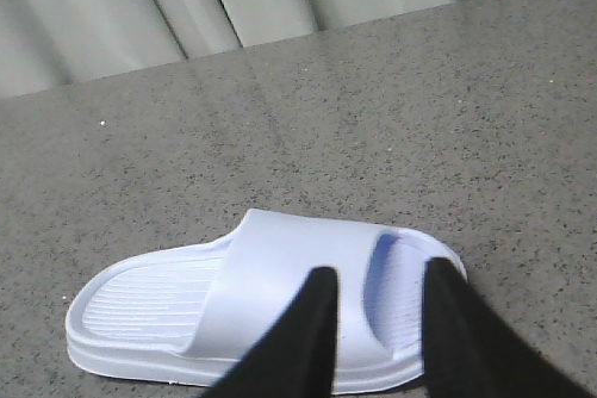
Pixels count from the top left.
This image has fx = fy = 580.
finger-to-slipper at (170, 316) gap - 258 millimetres.
